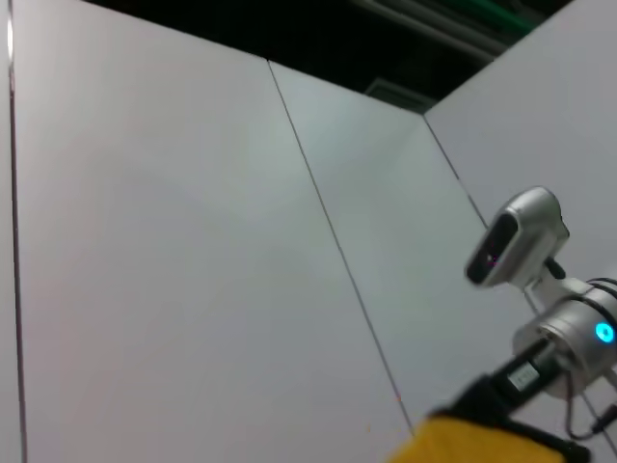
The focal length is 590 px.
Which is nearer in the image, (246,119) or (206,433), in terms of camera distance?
(206,433)

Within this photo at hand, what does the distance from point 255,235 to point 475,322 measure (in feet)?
1.129

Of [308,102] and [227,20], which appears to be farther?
[227,20]

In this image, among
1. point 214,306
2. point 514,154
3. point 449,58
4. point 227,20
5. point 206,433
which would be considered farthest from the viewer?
point 449,58

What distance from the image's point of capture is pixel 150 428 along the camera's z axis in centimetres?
48.0

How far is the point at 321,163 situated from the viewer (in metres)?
0.834

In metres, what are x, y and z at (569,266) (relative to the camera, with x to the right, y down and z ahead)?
(0.399, 0.048, 0.886)

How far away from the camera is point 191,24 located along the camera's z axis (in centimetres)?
161.3

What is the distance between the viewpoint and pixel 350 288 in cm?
71.0

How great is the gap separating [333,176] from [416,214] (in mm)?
153

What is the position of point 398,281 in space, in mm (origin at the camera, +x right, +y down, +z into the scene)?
(126, 62, 770)

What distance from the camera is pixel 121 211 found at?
0.595m

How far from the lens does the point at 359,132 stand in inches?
37.16

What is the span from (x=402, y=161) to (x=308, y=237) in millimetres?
311

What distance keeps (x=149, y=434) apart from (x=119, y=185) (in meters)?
0.260

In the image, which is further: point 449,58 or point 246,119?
point 449,58

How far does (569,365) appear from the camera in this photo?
0.493 m

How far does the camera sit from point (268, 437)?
0.531 m

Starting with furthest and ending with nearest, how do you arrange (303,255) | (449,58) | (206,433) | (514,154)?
1. (449,58)
2. (514,154)
3. (303,255)
4. (206,433)

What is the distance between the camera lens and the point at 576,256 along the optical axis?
89.0 centimetres

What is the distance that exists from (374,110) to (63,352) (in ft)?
2.284

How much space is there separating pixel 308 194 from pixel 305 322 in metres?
0.204

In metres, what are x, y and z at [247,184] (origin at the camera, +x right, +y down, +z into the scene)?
(-0.068, -0.061, 0.721)
